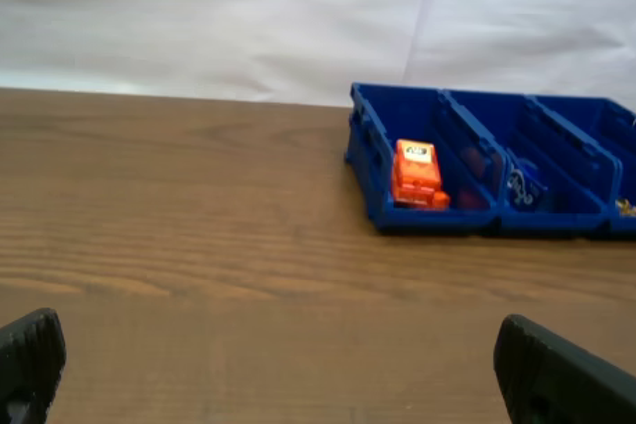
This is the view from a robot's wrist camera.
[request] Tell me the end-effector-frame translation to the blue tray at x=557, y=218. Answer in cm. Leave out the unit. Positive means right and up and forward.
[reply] [+22.8, -12.8, +26.8]
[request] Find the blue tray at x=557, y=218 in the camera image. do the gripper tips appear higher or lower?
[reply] Lower.
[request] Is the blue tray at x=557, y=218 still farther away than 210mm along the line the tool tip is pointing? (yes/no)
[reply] Yes.
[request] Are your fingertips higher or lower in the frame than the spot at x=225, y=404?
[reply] Higher.
